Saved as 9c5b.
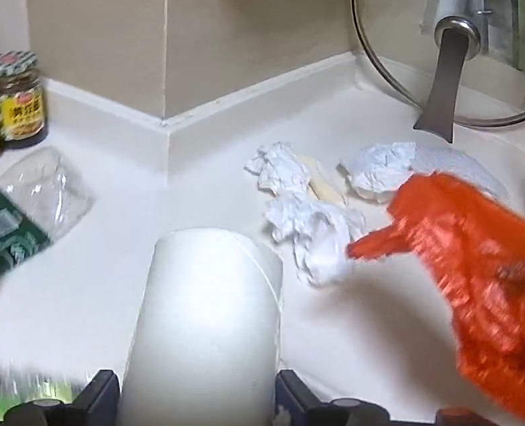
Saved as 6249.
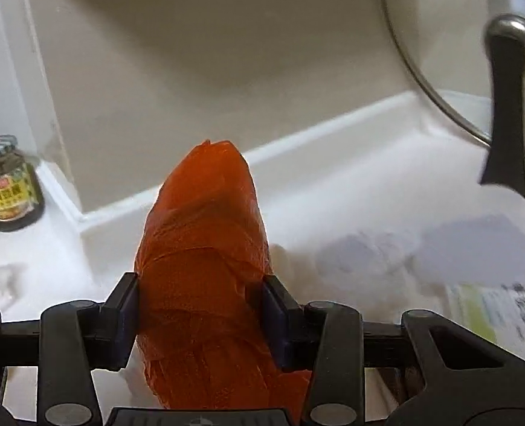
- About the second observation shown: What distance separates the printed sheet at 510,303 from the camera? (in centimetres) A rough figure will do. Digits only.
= 25
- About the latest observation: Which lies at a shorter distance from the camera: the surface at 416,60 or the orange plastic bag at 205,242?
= orange plastic bag at 205,242
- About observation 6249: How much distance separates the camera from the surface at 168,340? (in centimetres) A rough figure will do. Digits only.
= 12
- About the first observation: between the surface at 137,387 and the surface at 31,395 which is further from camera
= surface at 31,395
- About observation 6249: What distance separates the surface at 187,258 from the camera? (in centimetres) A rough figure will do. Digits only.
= 13
